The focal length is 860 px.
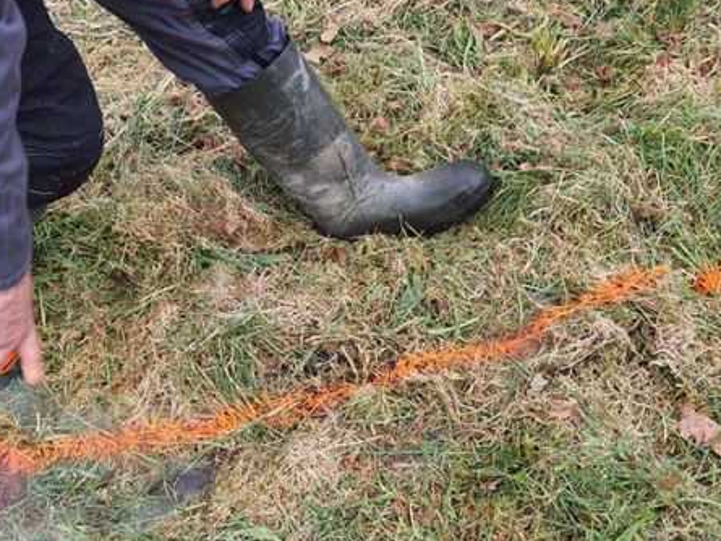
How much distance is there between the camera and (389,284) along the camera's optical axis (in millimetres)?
2673

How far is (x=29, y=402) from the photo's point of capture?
94.8 inches

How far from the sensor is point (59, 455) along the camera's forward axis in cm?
233

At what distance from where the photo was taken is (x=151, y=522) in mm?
2185

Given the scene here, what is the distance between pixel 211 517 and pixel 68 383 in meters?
0.63

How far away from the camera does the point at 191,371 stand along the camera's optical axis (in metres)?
2.45

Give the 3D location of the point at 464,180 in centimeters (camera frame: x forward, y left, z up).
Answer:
(281, -33, 29)

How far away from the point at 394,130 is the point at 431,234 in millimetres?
453

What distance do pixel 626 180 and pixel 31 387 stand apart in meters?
1.98

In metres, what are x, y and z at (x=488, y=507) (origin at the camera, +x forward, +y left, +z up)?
(2.23, -0.33, -0.61)

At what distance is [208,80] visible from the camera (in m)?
2.31

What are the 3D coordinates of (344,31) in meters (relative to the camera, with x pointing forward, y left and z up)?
(3.42, 0.07, 0.94)

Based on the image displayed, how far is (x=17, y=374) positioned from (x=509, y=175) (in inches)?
66.9

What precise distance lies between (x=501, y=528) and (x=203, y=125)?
5.79 feet

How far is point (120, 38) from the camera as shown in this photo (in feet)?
11.2

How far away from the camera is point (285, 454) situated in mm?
2295

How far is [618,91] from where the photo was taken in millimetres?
3186

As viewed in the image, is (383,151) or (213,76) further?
(383,151)

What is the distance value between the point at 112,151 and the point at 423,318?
1280mm

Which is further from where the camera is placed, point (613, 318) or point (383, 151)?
point (383, 151)

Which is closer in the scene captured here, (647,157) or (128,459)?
(128,459)
